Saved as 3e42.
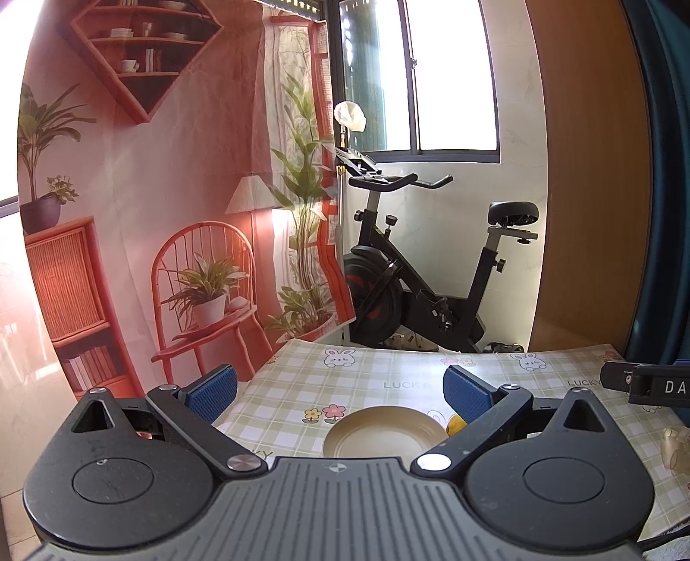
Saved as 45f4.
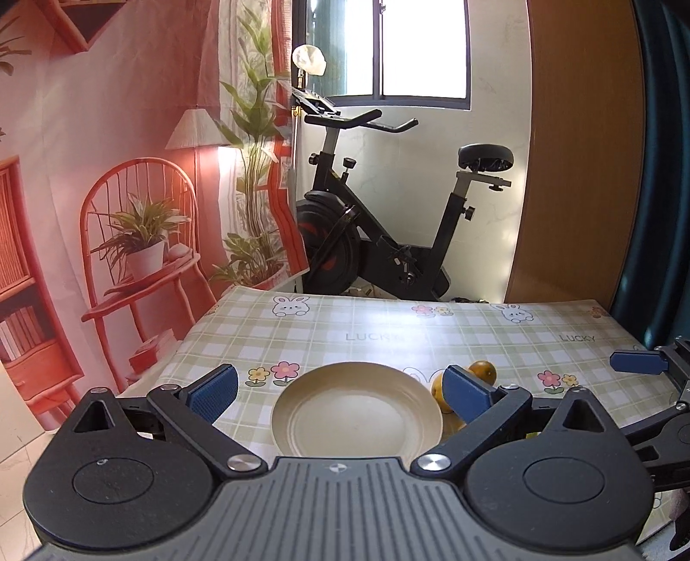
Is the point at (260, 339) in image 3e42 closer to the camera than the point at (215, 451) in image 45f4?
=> No
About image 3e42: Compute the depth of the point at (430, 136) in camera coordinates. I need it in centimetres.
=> 155.9 centimeters
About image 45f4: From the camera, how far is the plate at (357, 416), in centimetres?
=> 37.0 centimeters
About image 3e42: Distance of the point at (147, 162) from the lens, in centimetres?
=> 71.9 centimeters
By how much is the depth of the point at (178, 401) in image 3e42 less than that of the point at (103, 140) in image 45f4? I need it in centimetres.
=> 48.1 centimeters
